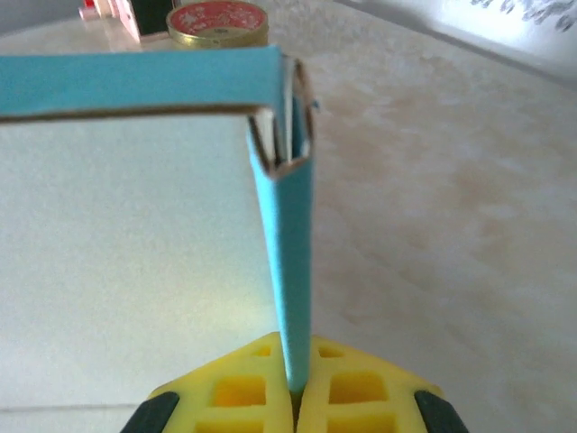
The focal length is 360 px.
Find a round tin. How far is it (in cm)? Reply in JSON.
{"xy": [213, 23], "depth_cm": 33.6}
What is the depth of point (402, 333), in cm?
18.2
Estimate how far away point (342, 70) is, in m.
0.362
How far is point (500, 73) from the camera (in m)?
0.370
